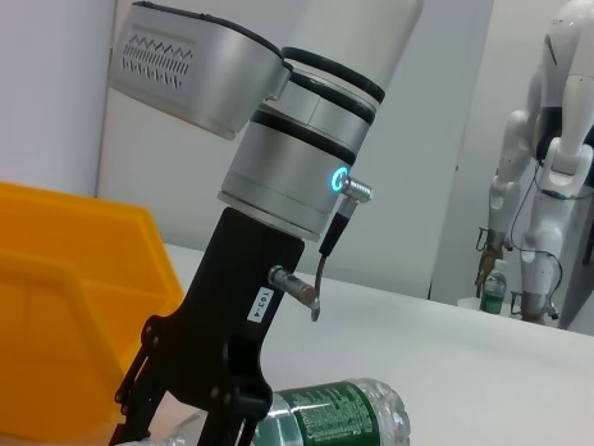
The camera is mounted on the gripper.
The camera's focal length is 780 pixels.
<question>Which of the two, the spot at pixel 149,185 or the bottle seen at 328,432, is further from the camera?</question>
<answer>spot at pixel 149,185</answer>
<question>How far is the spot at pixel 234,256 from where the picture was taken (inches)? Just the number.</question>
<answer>14.1</answer>
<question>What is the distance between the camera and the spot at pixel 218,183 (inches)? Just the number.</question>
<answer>34.8</answer>
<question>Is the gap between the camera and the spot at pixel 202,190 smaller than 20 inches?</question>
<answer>No.</answer>
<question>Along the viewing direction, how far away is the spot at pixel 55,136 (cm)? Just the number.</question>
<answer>78.7</answer>
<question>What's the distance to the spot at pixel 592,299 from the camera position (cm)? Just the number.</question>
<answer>203.0</answer>
